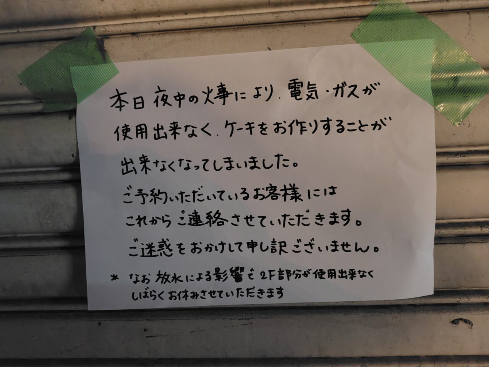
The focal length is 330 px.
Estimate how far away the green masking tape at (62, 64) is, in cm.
27.4
